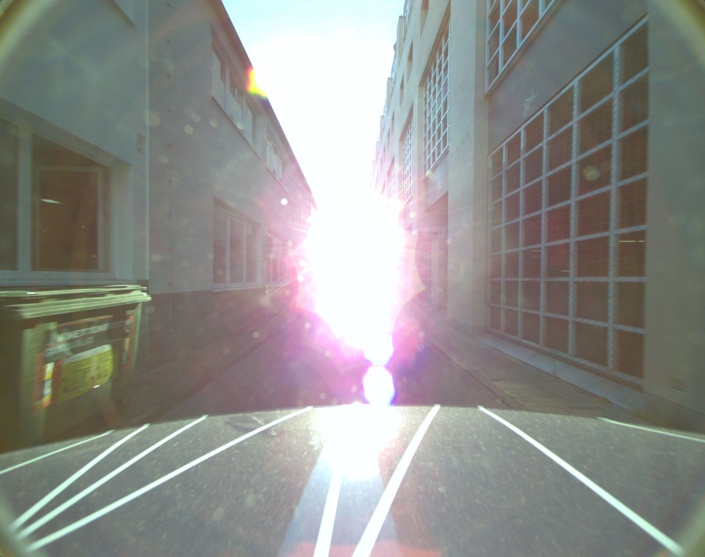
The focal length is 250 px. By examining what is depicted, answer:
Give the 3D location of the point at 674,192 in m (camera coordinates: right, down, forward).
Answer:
(2.95, -0.81, 2.28)

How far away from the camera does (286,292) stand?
1109 centimetres

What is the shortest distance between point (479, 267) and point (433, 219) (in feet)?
18.7

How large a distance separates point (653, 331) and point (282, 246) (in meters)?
11.0

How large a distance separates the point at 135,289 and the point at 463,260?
6.77m

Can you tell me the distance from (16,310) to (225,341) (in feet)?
12.8

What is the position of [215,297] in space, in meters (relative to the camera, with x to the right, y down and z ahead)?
(-3.11, 0.36, 5.58)

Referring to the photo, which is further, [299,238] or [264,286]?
[299,238]

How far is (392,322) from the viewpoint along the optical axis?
945cm

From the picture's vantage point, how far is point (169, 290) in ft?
13.5

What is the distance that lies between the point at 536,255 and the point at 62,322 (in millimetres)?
6091

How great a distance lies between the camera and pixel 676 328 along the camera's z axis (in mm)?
2256

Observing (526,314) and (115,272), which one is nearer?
(115,272)

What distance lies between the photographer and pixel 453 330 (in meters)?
7.14

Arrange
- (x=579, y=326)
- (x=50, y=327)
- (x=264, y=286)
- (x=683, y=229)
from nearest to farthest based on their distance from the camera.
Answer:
(x=50, y=327) < (x=683, y=229) < (x=579, y=326) < (x=264, y=286)

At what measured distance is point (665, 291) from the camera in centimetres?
234

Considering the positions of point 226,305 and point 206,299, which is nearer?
point 206,299

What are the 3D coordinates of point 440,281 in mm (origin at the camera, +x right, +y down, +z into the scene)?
(3967, 2, 11307)

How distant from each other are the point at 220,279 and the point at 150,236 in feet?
7.57

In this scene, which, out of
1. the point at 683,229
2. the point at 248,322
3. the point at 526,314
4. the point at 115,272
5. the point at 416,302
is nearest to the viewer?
the point at 683,229

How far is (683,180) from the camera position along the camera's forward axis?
221 cm

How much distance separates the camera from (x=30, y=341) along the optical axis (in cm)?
161

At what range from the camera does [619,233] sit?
122 inches
